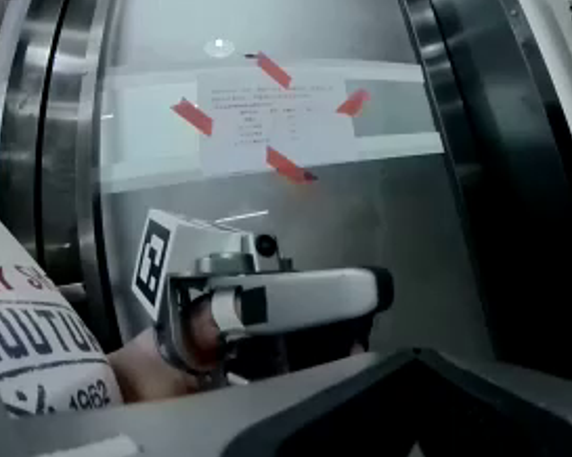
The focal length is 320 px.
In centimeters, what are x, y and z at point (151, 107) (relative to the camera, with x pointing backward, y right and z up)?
(-61.3, -26.5, 21.6)

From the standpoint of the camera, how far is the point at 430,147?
65.6cm

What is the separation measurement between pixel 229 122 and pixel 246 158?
0.256ft

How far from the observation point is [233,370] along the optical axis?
217mm

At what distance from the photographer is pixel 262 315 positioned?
0.175 m

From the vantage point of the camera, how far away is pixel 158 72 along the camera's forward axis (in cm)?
62.6

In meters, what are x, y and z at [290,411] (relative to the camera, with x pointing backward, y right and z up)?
(-0.078, -0.002, -0.045)

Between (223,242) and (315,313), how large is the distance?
0.103 metres

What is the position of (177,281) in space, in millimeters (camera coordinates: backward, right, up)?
(-217, -70, -34)

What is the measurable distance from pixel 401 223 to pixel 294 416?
1.970 feet

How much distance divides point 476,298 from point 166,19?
3.020 ft

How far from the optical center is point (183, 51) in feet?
2.092

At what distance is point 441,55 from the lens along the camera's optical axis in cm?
68.8

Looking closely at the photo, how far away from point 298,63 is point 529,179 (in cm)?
55.9

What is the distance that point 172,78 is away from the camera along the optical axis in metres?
0.625

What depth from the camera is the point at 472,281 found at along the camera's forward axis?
0.620 m

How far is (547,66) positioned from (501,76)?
11.6 centimetres

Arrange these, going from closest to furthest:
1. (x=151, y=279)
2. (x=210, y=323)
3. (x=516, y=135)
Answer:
1. (x=210, y=323)
2. (x=151, y=279)
3. (x=516, y=135)

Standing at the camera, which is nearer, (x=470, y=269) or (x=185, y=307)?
(x=185, y=307)

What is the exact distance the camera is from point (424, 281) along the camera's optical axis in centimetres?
61.3

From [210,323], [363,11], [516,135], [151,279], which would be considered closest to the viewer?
[210,323]

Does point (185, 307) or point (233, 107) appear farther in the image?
point (233, 107)

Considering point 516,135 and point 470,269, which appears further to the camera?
point 470,269
